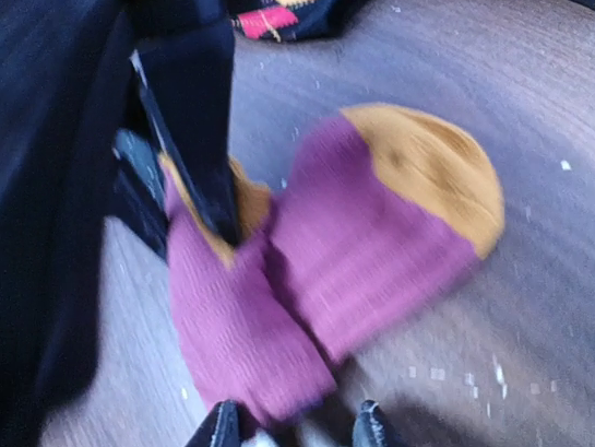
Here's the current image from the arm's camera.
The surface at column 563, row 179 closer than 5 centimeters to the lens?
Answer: no
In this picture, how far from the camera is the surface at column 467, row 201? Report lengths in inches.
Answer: 4.1 inches.
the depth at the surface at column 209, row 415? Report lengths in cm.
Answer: Estimated at 8.1 centimeters.
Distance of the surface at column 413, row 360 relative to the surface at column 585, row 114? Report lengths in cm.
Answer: Roughly 11.5 centimeters.
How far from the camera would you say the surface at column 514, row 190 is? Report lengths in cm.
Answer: Roughly 11.1 centimeters from the viewpoint.
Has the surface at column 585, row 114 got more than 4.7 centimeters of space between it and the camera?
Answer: yes
